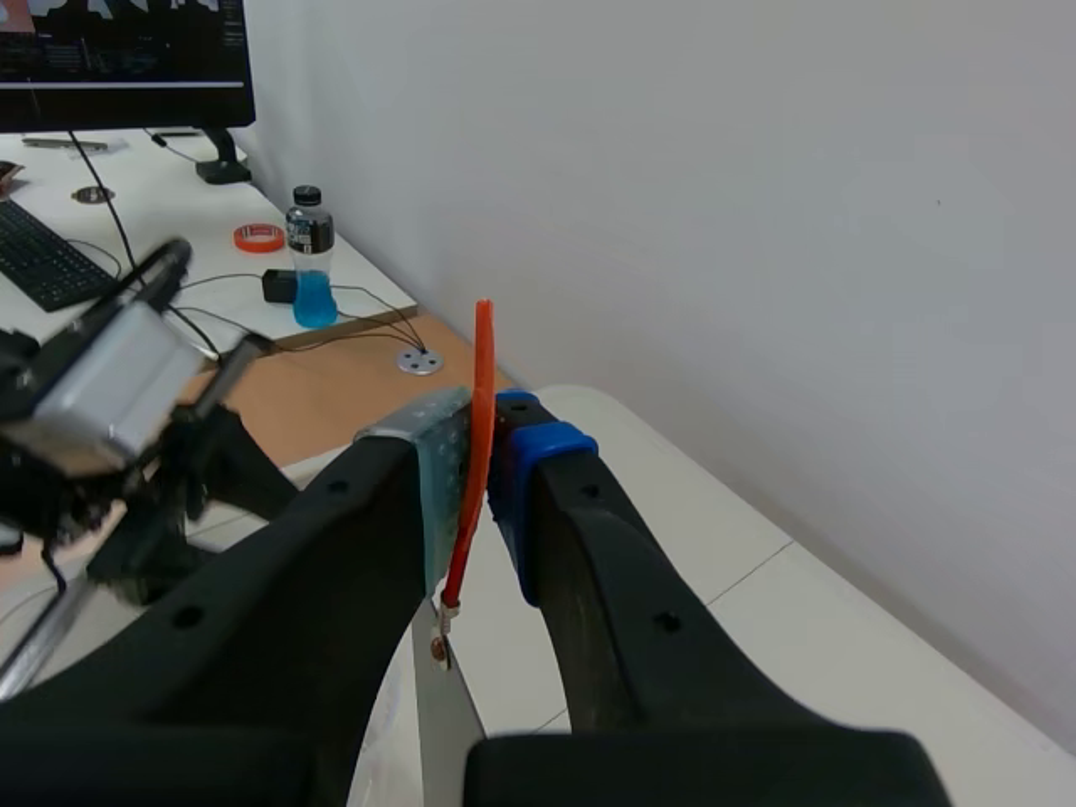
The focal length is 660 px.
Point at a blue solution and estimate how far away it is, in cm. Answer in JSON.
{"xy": [315, 306], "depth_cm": 106.0}
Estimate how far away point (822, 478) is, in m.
0.685
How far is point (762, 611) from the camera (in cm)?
49.8
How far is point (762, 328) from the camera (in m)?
0.683
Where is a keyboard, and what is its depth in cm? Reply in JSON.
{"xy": [42, 264], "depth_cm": 106.3}
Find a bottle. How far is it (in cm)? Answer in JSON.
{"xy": [311, 236], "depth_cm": 97.3}
